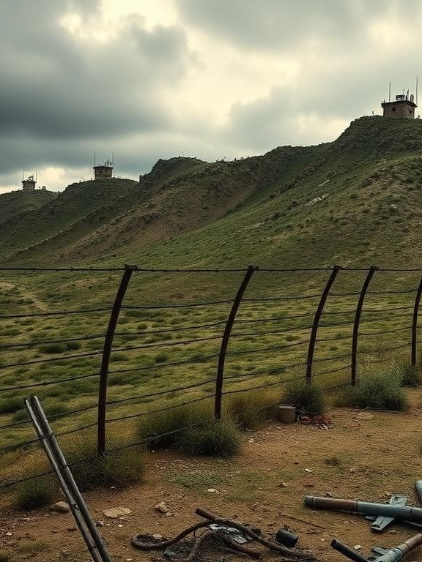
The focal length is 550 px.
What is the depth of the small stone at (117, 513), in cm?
569.1
